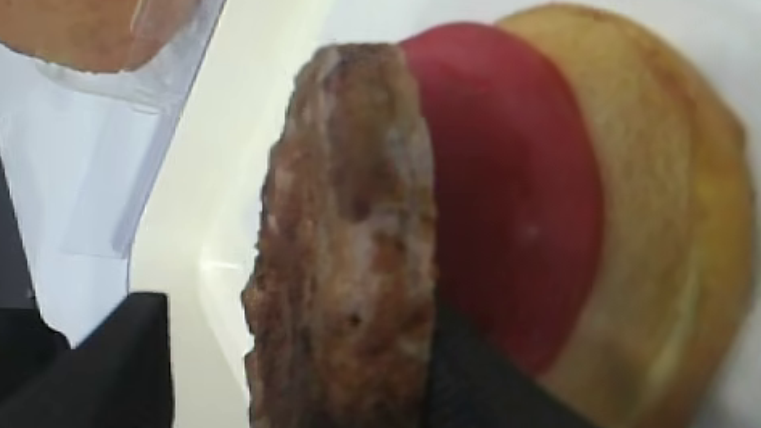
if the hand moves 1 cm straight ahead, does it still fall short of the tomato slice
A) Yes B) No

A

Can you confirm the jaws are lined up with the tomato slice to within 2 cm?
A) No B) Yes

A

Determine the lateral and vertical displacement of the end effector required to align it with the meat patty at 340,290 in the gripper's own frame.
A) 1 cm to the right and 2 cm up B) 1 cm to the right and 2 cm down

A

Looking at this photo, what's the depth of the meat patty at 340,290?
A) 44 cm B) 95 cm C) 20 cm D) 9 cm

D

